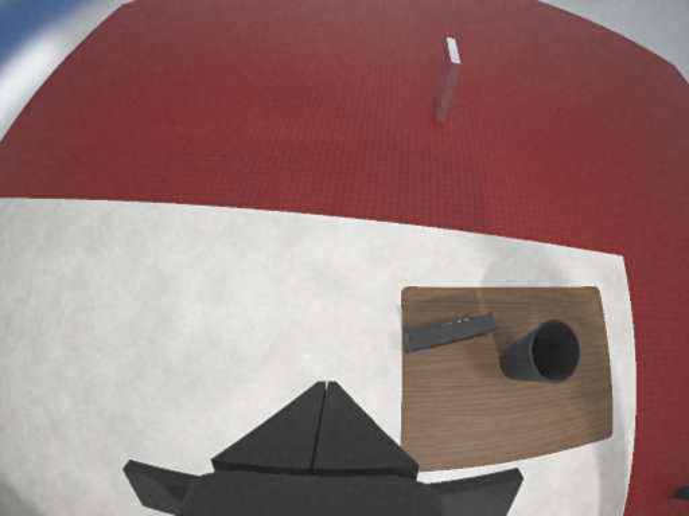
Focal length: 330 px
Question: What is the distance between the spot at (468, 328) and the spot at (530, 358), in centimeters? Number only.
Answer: 9.5

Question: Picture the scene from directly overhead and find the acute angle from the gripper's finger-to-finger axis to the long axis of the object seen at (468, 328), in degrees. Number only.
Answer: 9

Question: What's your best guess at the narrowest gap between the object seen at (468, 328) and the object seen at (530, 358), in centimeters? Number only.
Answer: 3.3

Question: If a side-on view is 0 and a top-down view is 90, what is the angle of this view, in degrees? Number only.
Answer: 66

